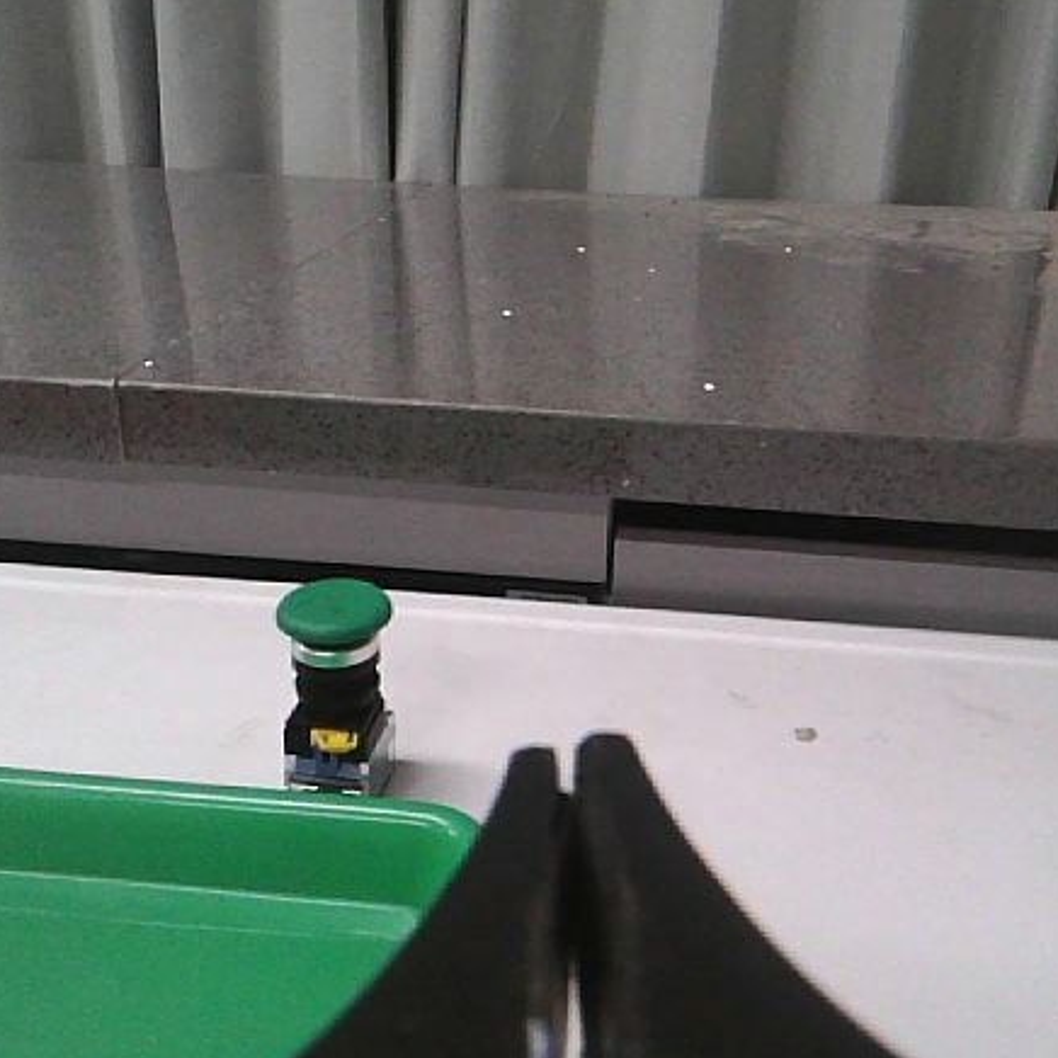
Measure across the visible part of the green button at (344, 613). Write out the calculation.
Physical size ~ 3.6 cm
Endpoints: (277, 613), (389, 613)
Size in pixels = 389 - 277 = 112 px
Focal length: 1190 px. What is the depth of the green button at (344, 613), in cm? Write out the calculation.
Depth = focal length * physical size / size in pixels = 1190 * 3.6 / 112 = 38.2 cm
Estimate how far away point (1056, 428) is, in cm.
51.8
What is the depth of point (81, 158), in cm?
105.8
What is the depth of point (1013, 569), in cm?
53.7
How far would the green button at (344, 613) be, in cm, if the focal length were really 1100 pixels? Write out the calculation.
Depth = focal length * physical size / size in pixels = 1100 * 3.6 / 112 = 35.4 cm
